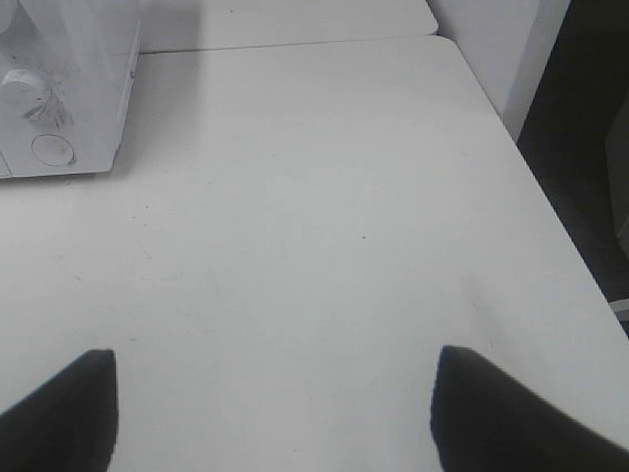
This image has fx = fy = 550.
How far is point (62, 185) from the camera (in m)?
0.537
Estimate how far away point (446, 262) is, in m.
0.456
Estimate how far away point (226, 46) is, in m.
0.700
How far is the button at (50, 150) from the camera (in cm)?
48.3
